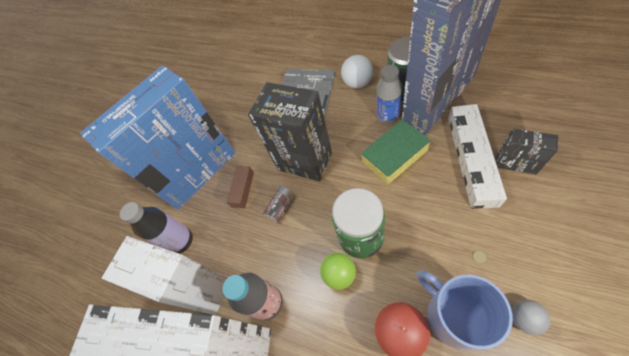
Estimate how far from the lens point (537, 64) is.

About 26.7 inches

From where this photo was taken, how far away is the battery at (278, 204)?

About 23.2 inches

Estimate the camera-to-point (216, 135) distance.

About 24.8 inches

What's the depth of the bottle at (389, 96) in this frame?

About 23.4 inches

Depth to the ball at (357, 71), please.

About 26.6 inches

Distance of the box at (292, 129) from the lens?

About 19.5 inches

